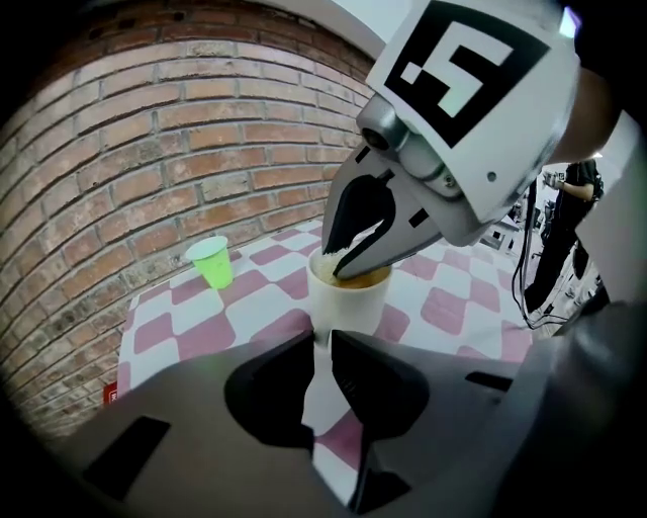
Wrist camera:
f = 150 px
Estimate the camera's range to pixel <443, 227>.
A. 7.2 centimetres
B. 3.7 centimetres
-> A
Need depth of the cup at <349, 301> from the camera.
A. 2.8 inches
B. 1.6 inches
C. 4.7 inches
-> C
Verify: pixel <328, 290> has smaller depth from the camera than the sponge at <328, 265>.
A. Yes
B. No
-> A
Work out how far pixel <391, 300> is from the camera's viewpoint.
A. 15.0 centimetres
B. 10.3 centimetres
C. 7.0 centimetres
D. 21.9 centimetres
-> D
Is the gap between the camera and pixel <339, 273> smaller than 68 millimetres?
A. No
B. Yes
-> A
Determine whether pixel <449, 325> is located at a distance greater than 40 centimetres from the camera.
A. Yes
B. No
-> B
